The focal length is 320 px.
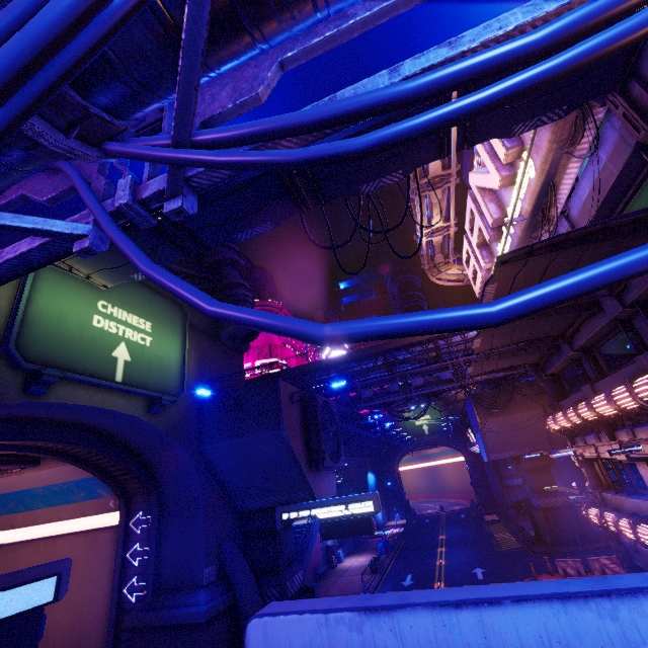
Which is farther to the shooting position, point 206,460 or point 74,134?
point 206,460

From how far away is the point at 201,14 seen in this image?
6.09 feet

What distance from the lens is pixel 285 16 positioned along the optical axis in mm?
2279

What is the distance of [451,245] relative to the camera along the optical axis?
87.2ft

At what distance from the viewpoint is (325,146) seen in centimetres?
190

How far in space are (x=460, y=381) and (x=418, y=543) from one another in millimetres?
22737

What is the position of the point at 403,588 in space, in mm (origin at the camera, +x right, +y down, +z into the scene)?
(6102, 20328, 24875)

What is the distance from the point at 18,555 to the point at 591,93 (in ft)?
107

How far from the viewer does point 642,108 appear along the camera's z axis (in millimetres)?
7949

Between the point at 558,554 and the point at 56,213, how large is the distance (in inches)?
1498

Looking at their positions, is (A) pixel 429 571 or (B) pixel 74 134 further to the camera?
(A) pixel 429 571

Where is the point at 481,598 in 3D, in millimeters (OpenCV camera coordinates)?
(968, 1689, 1991)

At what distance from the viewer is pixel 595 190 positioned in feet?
34.9

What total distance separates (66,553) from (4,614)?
14790 millimetres

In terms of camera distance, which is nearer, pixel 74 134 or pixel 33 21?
pixel 33 21

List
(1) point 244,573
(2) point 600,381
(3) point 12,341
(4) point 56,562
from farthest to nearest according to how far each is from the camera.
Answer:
(1) point 244,573 → (2) point 600,381 → (3) point 12,341 → (4) point 56,562

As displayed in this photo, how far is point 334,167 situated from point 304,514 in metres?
15.4

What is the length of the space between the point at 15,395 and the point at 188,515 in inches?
400

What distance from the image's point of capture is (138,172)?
485 centimetres

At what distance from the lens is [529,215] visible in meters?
13.5

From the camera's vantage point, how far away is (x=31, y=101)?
67.8 inches

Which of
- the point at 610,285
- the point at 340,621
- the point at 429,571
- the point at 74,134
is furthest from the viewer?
the point at 429,571

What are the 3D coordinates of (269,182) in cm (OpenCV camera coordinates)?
(-151, -394, 904)
